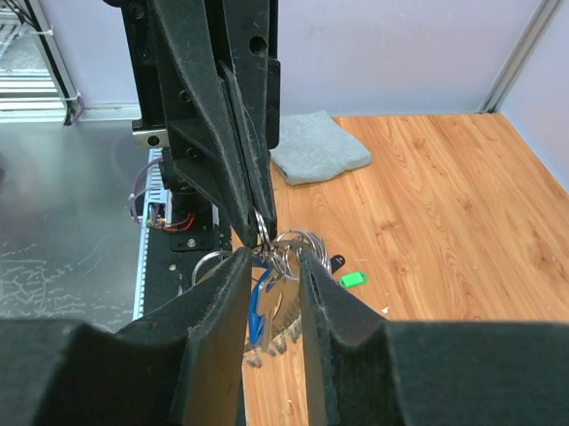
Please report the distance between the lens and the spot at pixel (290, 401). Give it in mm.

491 millimeters.

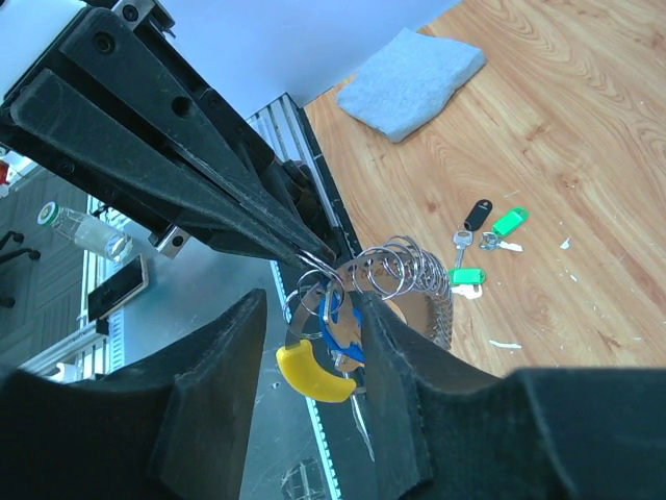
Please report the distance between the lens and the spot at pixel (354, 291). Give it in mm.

165 millimeters.

